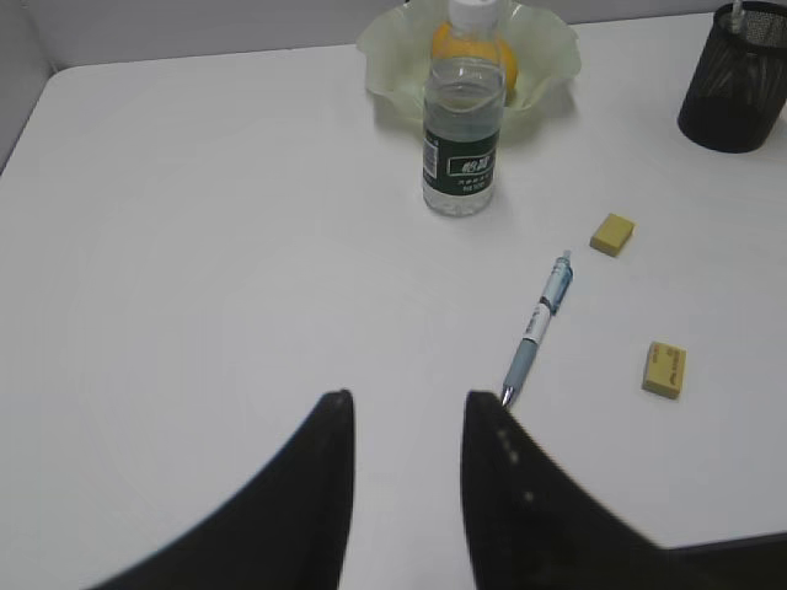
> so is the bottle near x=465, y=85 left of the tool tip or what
Nope.
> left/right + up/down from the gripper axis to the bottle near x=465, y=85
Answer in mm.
You'd move 45 mm to the right and 43 mm up.
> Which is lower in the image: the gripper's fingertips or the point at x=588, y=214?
In the image, the gripper's fingertips appear lower than the point at x=588, y=214.
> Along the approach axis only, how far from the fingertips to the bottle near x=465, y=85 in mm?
It's 338 mm.
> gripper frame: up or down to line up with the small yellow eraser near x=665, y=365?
You'd move down.
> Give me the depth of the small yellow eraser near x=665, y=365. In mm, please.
389 mm or so.
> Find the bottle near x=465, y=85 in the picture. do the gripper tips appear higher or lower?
In the picture, the gripper tips appear lower than the bottle near x=465, y=85.
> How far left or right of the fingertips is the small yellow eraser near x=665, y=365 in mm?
It's 170 mm to the right.
